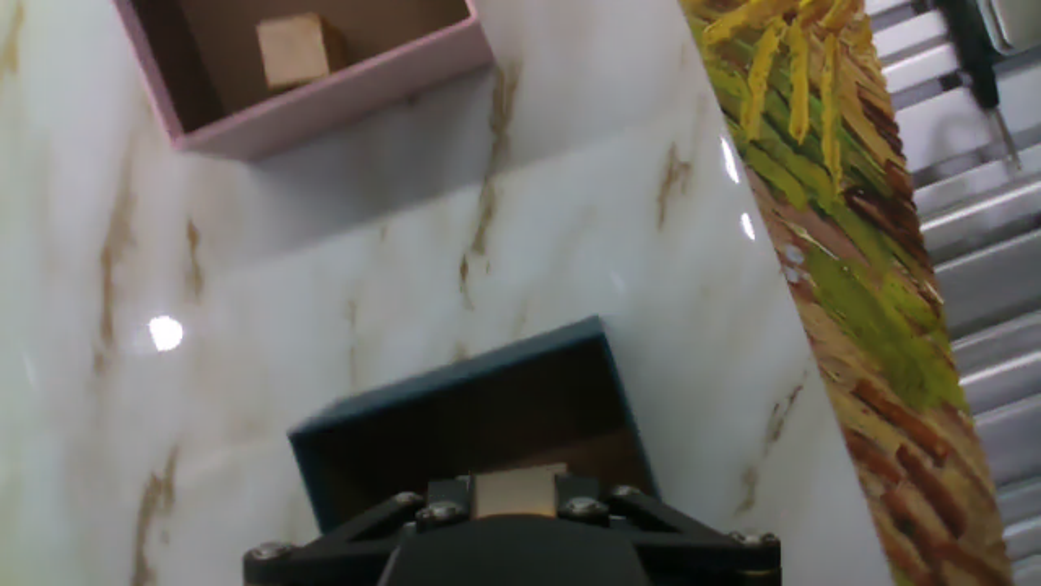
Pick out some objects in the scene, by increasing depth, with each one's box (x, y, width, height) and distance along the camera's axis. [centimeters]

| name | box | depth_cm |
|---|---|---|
| black screwdriver | [935, 0, 86, 169] | 36.1 |
| colorful textured painting | [682, 0, 330, 586] | 36.9 |
| pink box | [114, 0, 379, 160] | 38.0 |
| dark blue box | [290, 317, 367, 217] | 38.3 |

